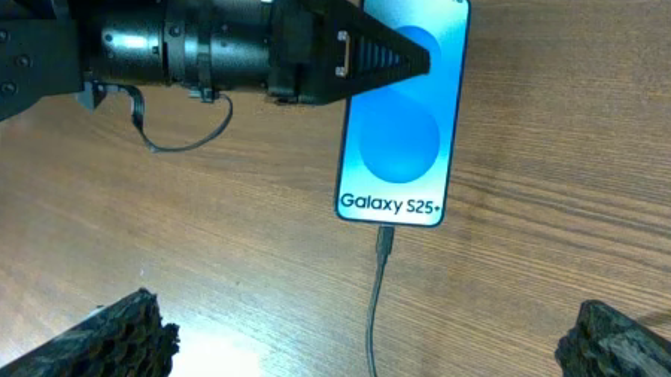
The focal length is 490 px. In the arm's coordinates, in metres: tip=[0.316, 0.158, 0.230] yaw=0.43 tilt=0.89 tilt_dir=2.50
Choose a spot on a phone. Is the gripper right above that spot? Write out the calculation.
Phone: pixel (400, 115)
Spot straight below the gripper: (575, 311)
Error right in the image ≈ -0.081 m
Error up in the image ≈ 0.120 m
Image right, in the arm's axes = (cos(yaw), sin(yaw)) = (cos(0.43), sin(0.43)) = (0.909, 0.417)
Image up, in the arm's axes = (-sin(yaw), cos(yaw)) = (-0.417, 0.909)
Move = error right · image right + error up · image up = -0.081 · (0.909, 0.417) + 0.120 · (-0.417, 0.909) = (-0.124, 0.075) m
New position = tip + move = (0.316, 0.158) + (-0.124, 0.075) = (0.192, 0.233) m
Distance to move = √((-0.124)² + 0.075²) = 0.145 m
Lined up (within 0.02 m)? 0.145 ≥ 0.02, so no
